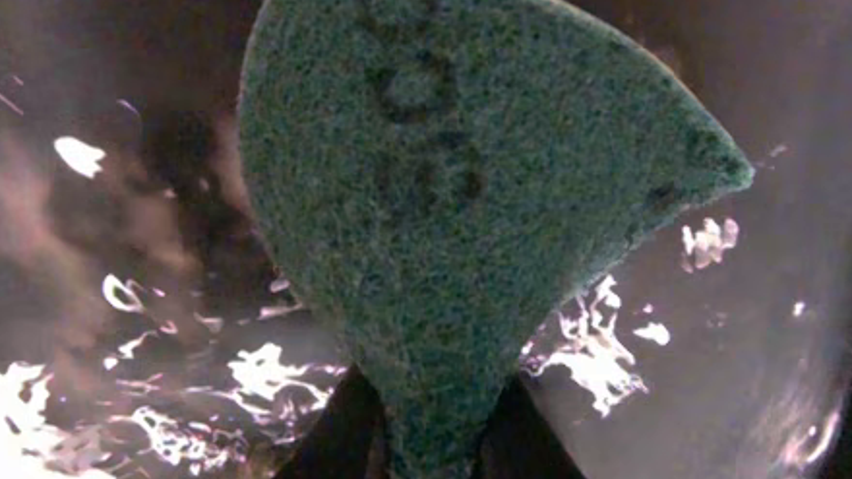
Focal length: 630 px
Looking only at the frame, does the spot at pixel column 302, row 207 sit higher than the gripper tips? yes
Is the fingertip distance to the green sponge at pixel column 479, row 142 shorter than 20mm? no
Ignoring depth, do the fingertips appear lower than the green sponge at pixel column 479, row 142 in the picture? yes
